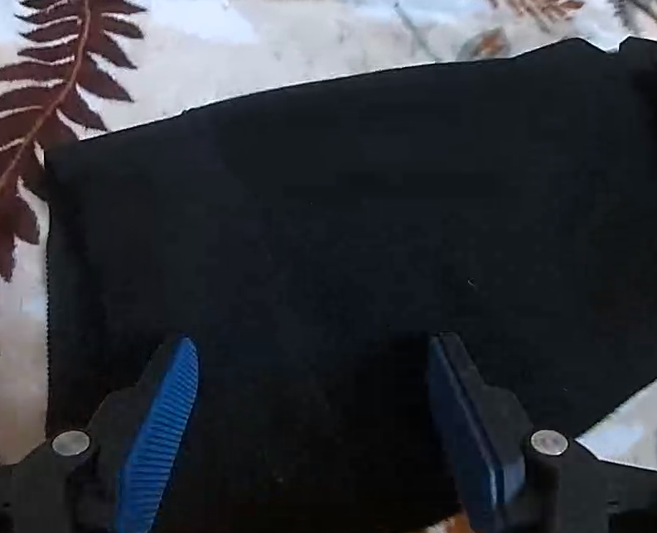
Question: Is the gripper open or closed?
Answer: It is open.

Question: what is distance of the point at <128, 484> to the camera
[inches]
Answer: Roughly 2.8 inches from the viewpoint.

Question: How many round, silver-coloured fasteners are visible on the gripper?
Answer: Two.

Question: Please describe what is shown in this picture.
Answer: A piece of black fabric lies on a pale surface decorated with leaf patterns, with the two blue-padded fingers of a gripper visible in the foreground.

